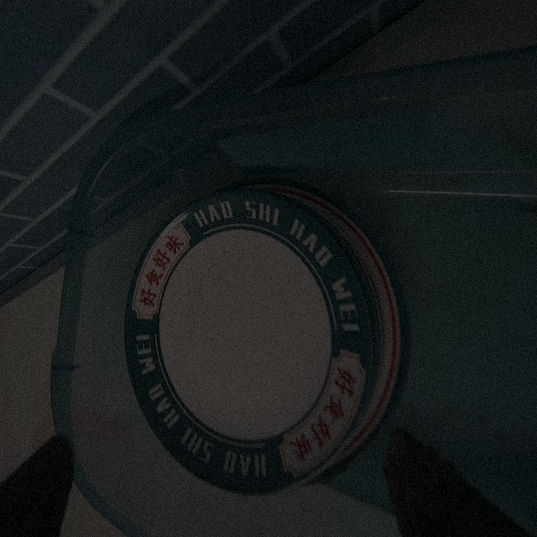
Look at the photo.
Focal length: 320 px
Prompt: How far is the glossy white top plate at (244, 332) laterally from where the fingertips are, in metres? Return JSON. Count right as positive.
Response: {"right_m": 0.017}

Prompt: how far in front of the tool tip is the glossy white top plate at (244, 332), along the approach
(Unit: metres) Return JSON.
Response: {"result_m": 0.118}

